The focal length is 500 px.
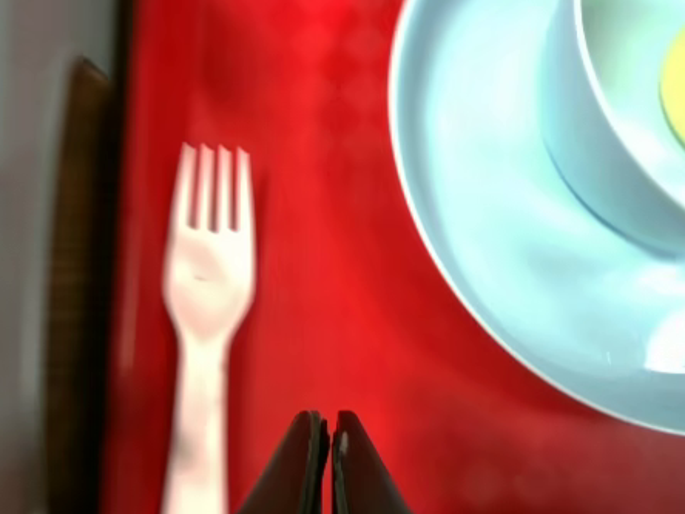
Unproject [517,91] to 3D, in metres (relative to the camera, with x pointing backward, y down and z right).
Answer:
(-0.163, -0.053, 0.057)

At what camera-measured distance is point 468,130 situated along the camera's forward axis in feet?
0.53

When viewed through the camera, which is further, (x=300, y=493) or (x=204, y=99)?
(x=204, y=99)

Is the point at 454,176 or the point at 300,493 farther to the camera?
the point at 454,176

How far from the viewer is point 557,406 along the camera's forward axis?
0.15 metres

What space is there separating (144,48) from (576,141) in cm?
13.6

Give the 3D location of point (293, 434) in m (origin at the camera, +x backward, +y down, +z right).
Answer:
(-0.082, 0.029, -0.008)

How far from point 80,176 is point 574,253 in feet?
0.52

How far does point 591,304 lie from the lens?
0.15 m

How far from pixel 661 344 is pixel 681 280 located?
0.070ft

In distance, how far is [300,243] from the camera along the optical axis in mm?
159

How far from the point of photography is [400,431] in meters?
0.15

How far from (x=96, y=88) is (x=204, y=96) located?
35 millimetres

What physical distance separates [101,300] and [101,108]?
2.46 inches

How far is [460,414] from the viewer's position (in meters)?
0.15

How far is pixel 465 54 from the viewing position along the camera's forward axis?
16.2 centimetres

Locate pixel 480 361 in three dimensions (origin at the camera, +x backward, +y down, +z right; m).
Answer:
(-0.156, 0.033, 0.043)

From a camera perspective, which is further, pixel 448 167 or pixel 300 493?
pixel 448 167

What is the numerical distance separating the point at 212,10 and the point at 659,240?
0.527 feet

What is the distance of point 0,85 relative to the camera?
0.502 feet

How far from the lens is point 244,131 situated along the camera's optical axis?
163 mm
